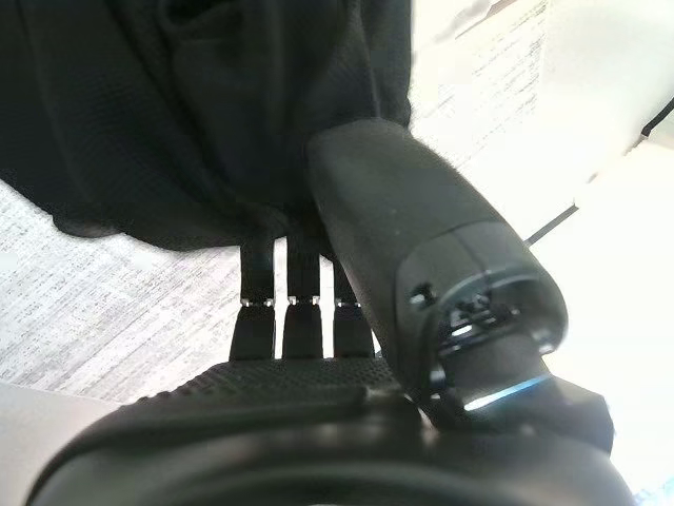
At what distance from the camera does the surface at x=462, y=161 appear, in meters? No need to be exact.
about 1.63 m

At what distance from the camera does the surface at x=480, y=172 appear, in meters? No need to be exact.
about 1.77 m

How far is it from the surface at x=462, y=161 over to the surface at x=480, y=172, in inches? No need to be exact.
about 8 in

